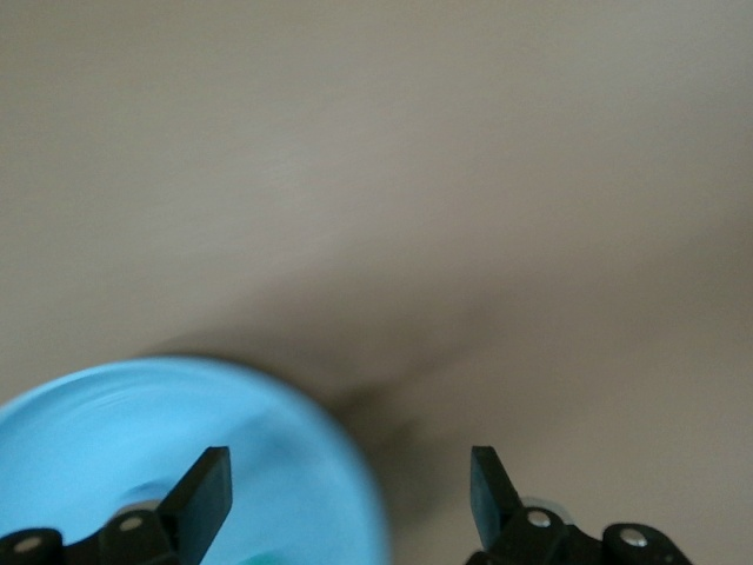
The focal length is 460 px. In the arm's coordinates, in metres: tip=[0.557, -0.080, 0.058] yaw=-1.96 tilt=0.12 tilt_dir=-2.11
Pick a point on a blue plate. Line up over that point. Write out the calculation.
Blue plate: at (100, 440)
Spot straight below the gripper: (344, 397)
Gap right in the picture ≈ -0.113 m
Gap up in the picture ≈ -0.011 m
Picture right, in the arm's axes = (cos(yaw), sin(yaw)) = (cos(-1.96), sin(-1.96)) = (-0.379, -0.925)
Picture up, in the arm's axes = (-sin(yaw), cos(yaw)) = (0.925, -0.379)
Move = gap right · picture right + gap up · picture up = -0.113 · (-0.379, -0.925) + (-0.011) · (0.925, -0.379) = (0.033, 0.109) m
Target = tip + move = (0.557, -0.080) + (0.033, 0.109) = (0.590, 0.029) m
Distance to move = √(0.033² + 0.109²) = 0.114 m
Lined up before moving (within 0.02 m)? 0.114 ≥ 0.02, so no
